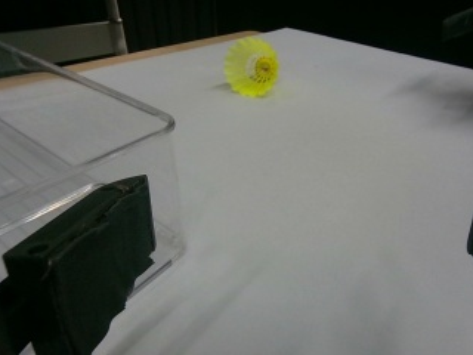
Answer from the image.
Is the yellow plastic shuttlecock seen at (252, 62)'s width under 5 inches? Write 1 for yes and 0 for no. 1
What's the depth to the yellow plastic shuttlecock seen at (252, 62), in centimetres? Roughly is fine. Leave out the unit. 37
